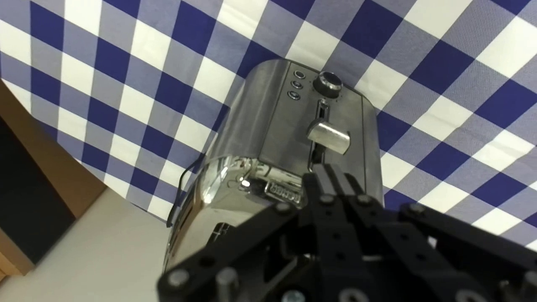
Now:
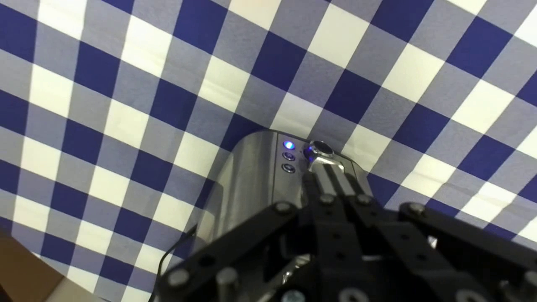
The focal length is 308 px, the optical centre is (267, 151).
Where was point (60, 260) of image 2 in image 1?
[97, 167]
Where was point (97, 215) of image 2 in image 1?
[126, 131]
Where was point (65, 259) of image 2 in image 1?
[101, 167]
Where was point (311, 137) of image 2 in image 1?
[325, 69]
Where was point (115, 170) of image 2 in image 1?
[141, 90]
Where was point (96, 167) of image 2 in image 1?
[125, 86]
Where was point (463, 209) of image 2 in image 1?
[474, 155]
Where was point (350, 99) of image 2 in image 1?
[369, 32]
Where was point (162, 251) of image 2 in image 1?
[183, 168]
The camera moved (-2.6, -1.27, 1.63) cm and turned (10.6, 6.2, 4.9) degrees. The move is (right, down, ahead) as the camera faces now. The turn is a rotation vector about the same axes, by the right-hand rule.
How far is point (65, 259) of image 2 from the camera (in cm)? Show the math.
In image 1: (101, 167)
Lens distortion: small
Without the rotation = (101, 167) rotated by (-10.6, -6.2, -4.9) degrees = (53, 246)
Disparity in y = 246 - 259 = -13 px
Pixels from centre = 246 - 151 = 95 px
Depth = (focal length × move down - pixels from centre × move ahead) / disparity = (308 × (-1.27) - 95 × 1.63) / (-13) = (-391.16 - 154.85) / (-13) = -546.01 / (-13) = 42.0 cm
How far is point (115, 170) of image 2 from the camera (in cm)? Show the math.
In image 1: (141, 90)
Lens distortion: small
Without the rotation = (141, 90) rotated by (-10.6, -6.2, -4.9) degrees = (100, 159)
Disparity in x = 100 - 115 = -15 px
Pixels from centre = 100 - 267 = -167 px
Depth = (focal length × move right - pixels from centre × move ahead) / disparity = (308 × (-2.6) - (-167) × 1.63) / (-15) = (-800.8 - (-272.21)) / (-15) = -528.59 / (-15) = 35.2 cm
